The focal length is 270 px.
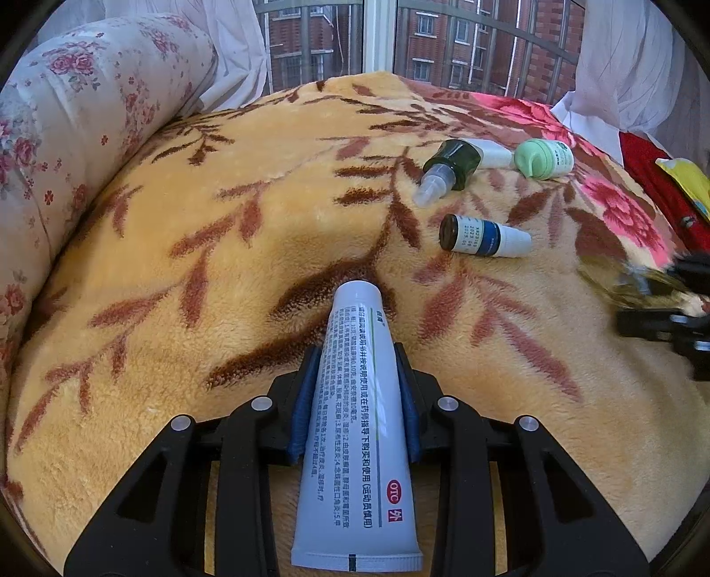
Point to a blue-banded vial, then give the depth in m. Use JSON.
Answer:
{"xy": [484, 235], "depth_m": 0.150}

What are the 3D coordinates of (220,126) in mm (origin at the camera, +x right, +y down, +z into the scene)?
(-189, -226, 295)

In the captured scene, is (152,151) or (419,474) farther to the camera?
(152,151)

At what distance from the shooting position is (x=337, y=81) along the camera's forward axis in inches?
14.58

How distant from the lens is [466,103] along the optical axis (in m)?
0.384

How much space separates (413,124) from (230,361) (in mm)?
328

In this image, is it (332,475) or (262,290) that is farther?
(262,290)

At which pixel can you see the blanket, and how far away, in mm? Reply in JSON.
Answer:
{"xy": [222, 248], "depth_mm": 149}

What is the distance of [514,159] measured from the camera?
0.231m

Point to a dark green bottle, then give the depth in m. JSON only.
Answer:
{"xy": [448, 168], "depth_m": 0.182}

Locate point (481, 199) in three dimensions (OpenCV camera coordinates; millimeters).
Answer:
(101, -72, 195)

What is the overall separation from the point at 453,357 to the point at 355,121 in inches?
11.53

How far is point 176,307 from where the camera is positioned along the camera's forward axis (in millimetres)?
123

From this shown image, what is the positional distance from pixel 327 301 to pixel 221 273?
2.51 inches

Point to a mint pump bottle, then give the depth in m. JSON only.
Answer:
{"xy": [544, 158], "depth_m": 0.210}

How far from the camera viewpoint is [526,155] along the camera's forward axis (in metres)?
0.217

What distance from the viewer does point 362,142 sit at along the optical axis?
24.5cm

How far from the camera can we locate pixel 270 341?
11.5 cm

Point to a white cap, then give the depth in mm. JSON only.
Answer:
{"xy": [493, 155], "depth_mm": 222}

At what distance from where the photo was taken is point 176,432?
0.196 ft

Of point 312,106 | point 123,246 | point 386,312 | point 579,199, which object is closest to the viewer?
point 386,312

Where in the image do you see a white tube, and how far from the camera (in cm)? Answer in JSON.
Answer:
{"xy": [357, 426], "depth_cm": 7.5}
